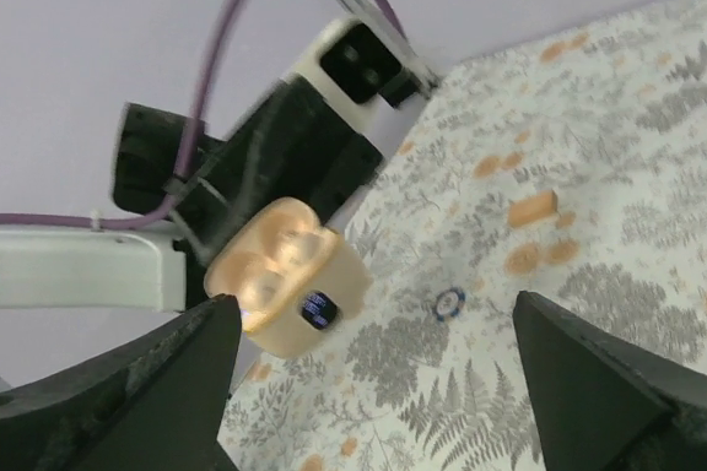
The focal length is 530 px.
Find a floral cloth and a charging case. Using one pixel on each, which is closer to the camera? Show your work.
Floral cloth: at (694, 114), depth ≈ 47.1 cm
Charging case: at (289, 265), depth ≈ 20.2 cm
Depths: 20.2 < 47.1
Closer to the camera: charging case
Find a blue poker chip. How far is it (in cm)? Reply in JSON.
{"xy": [448, 304], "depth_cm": 54.8}
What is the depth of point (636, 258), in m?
0.422
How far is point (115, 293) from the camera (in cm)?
36.4
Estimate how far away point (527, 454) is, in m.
0.385
